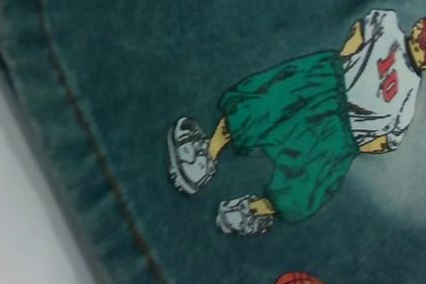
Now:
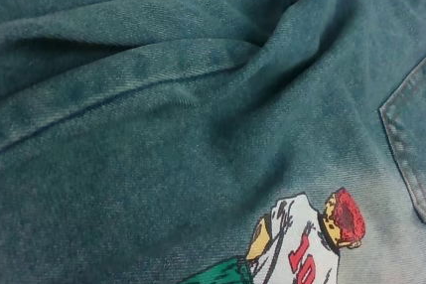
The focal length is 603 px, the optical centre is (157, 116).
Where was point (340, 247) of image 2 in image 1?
[422, 70]
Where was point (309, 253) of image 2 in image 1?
[394, 68]
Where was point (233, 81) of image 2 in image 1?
out of view
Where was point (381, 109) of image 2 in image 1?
out of view
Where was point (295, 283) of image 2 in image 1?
[381, 88]
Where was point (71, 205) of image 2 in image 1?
out of view
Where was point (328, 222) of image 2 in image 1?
[413, 45]
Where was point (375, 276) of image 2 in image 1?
out of view
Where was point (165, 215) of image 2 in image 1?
[265, 11]
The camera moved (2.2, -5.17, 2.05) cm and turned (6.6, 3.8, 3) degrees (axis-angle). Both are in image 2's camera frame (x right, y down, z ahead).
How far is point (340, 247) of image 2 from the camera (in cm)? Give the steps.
In image 1: (422, 70)
Lens distortion: small
Corrected for the turn = (422, 70) rotated by (-6.6, -3.8, -3) degrees = (374, 127)
Shift in y = 127 - 247 = -120 px
Pixels from centre = 127 - 116 = 11 px
Depth = (focal length * move down - pixels from centre * move ahead) / shift = (603 * (-5.17) - 11 * 2.05) / (-120) = (-3117.51 - 22.55) / (-120) = -3140.06 / (-120) = 26.2 cm
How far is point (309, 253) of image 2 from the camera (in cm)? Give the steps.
In image 1: (394, 68)
Lens distortion: small
Corrected for the turn = (394, 68) rotated by (-6.6, -3.8, -3) degrees = (347, 127)
Shift in y = 127 - 253 = -126 px
Pixels from centre = 127 - 116 = 11 px
Depth = (focal length * move down - pixels from centre * move ahead) / shift = (603 * (-5.17) - 11 * 2.05) / (-126) = (-3117.51 - 22.55) / (-126) = -3140.06 / (-126) = 24.9 cm
